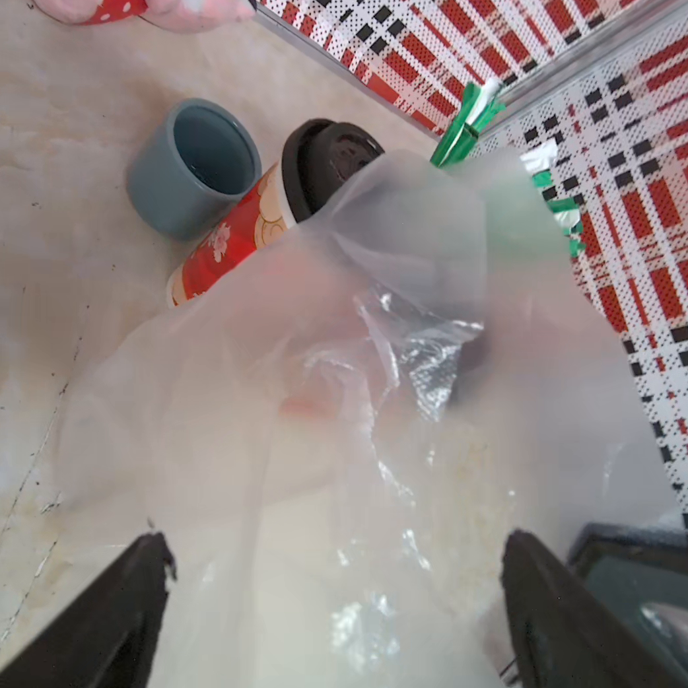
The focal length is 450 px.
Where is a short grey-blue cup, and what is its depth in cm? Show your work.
Pixel: (174, 205)
Opposite edges: (146, 222), (236, 120)
Size in the image = sqrt((236 - 146)**2 + (222 - 120)**2) = 136 px
Real size ~ 9.9 cm
Distance = focal length * real size / size in the image = 450 * 9.9 / 136 = 32.8 cm
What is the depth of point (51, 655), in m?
0.063
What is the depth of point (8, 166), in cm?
28.4
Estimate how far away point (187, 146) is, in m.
0.343
